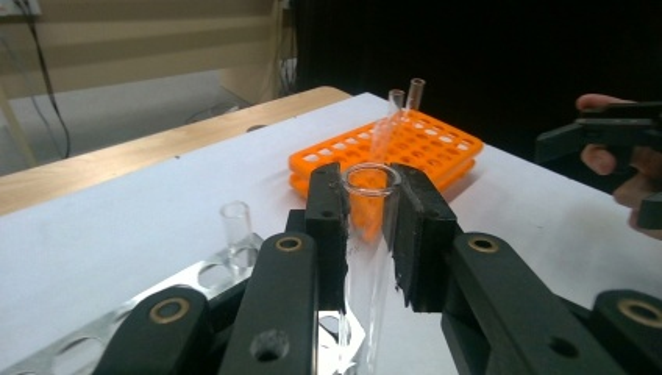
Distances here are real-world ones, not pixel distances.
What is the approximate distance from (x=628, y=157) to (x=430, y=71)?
100.5cm

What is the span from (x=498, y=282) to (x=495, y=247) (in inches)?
0.47

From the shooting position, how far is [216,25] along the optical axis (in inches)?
61.43

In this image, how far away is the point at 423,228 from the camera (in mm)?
79

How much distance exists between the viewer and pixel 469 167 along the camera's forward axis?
444 mm

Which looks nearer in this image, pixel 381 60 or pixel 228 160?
pixel 228 160

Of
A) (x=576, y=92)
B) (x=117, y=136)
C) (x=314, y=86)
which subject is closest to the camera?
(x=576, y=92)

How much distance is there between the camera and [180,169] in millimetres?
396

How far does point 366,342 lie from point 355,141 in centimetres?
32.8

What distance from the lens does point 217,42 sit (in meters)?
1.606

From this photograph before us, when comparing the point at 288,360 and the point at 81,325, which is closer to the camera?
the point at 288,360

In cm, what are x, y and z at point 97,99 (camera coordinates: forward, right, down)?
(178.8, -124.0, -47.0)

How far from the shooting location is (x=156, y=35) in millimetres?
1408

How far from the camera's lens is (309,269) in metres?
0.065

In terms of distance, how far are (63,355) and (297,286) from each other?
0.233 meters

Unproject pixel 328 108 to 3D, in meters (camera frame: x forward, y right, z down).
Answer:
(0.584, -0.003, -0.136)

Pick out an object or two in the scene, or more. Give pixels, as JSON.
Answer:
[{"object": "clear glass test tube", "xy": [367, 258]}]

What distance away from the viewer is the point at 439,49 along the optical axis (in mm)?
1147
